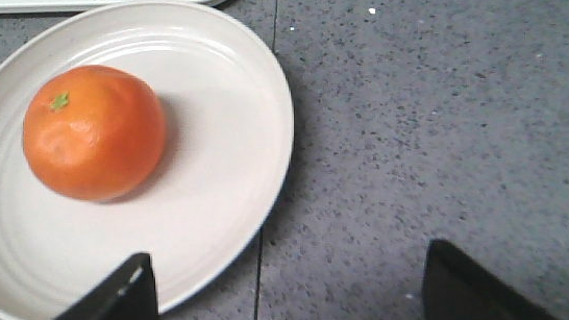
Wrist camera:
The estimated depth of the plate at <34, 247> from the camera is 11.0 in.
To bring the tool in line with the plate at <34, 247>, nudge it left.
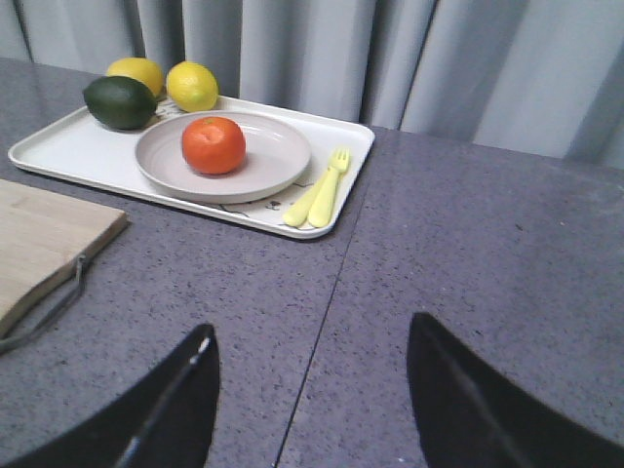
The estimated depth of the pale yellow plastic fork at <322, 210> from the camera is 19.5 in.
